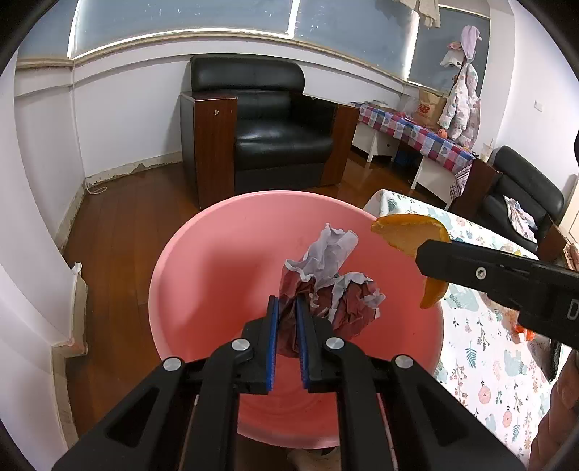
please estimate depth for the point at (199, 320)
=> Approx. 183 mm
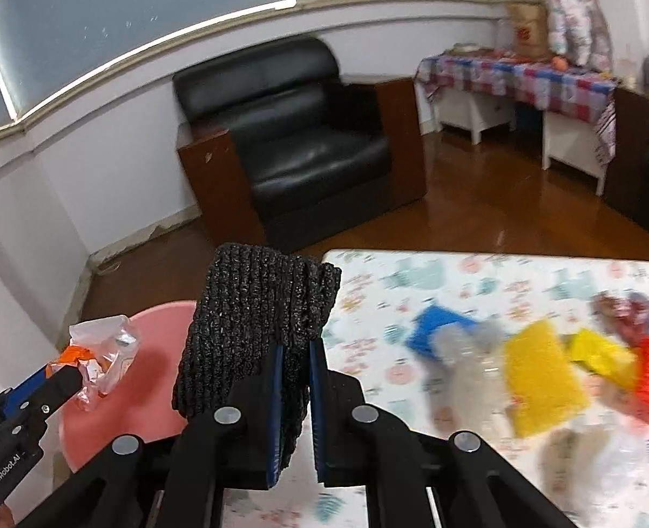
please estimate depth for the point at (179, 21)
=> Approx. 1207 mm
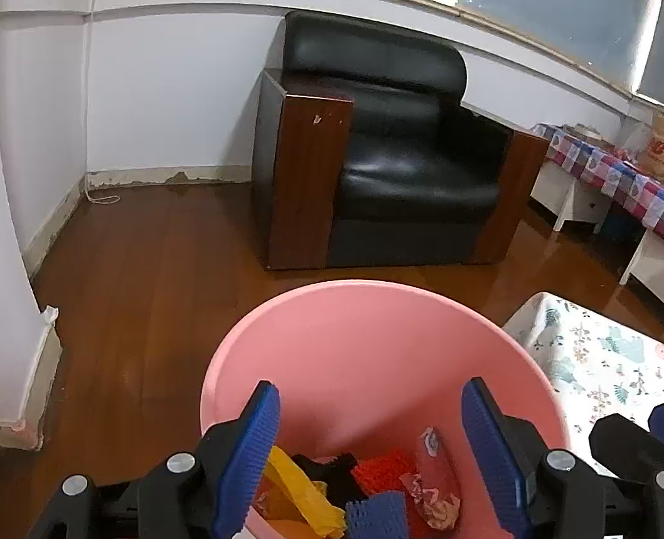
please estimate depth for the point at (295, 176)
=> Approx. 1019 mm
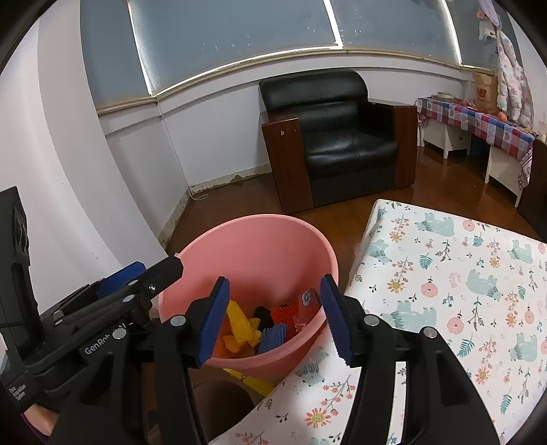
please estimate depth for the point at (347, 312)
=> Approx. 83 mm
